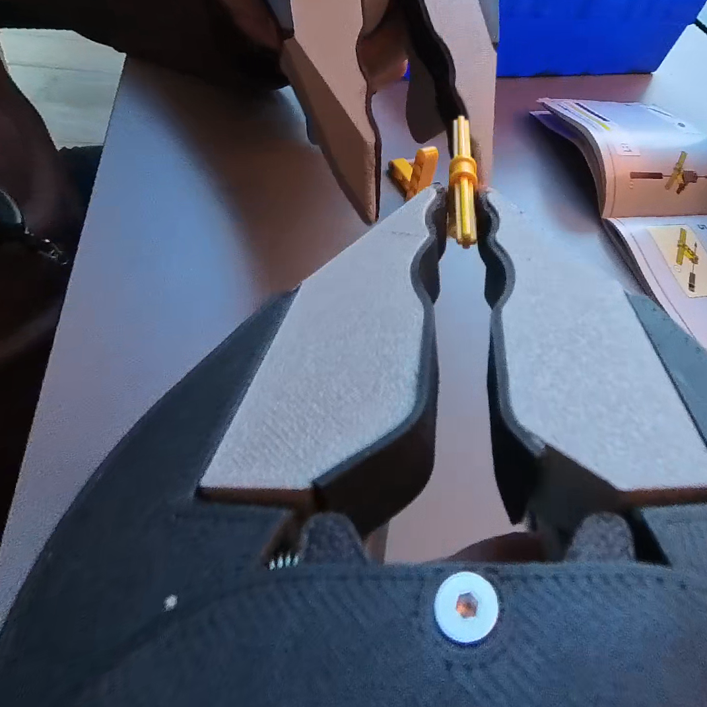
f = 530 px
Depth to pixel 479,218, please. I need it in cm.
12.2 cm

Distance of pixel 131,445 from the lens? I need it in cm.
8.0 cm

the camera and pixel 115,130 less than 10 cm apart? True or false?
False

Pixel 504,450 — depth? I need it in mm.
77 mm

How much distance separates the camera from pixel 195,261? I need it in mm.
234 mm

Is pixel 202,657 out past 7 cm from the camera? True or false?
False

